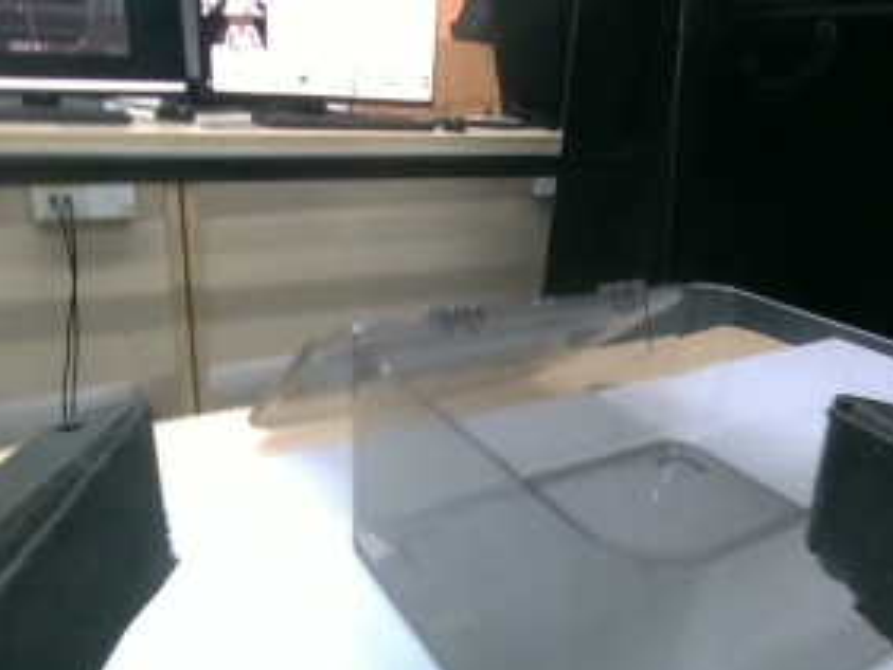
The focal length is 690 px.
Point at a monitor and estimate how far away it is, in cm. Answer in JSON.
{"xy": [316, 52], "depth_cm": 164.5}
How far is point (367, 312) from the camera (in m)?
1.698
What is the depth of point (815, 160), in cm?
127.9
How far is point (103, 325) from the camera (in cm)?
135.7
